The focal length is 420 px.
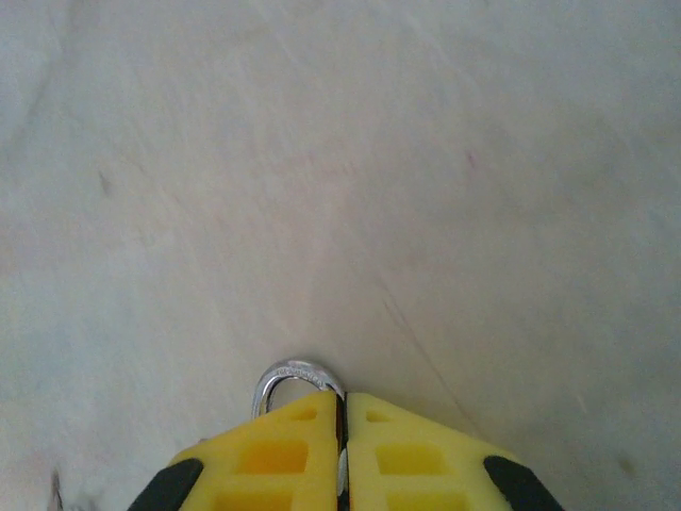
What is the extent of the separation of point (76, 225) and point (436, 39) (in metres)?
0.140

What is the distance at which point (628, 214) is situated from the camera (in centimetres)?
6.4

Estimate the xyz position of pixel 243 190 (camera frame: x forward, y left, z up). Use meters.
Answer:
(0.106, 0.023, 0.017)

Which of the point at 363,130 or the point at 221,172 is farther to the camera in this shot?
the point at 221,172

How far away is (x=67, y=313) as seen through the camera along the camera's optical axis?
165 mm

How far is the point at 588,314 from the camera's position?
2.69 inches

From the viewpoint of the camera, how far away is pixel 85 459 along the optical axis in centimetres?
17.4

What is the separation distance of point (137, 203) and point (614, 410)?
13.1 cm

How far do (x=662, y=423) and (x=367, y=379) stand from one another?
0.052 metres

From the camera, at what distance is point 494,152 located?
0.238ft

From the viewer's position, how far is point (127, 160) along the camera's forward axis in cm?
13.0

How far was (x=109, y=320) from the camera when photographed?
0.149m

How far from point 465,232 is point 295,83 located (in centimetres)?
5.0

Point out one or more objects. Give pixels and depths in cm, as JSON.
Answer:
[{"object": "lock", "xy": [299, 374], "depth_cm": 10.2}]

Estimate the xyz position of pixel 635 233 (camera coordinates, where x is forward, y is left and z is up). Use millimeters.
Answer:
(63, -46, 4)

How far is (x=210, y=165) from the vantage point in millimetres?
110

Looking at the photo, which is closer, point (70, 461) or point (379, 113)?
point (379, 113)

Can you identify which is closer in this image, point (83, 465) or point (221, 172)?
point (221, 172)
